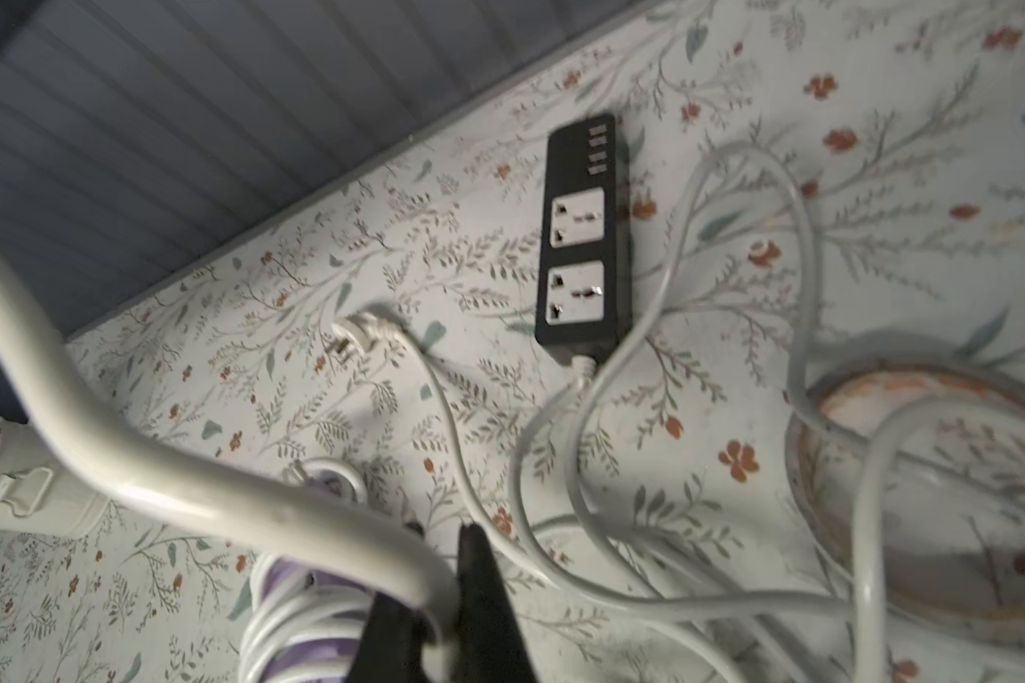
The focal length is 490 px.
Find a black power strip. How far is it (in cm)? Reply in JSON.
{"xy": [583, 264], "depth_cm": 29.5}
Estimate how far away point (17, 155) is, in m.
0.542
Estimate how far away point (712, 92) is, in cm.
33.3
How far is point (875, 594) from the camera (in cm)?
17.7
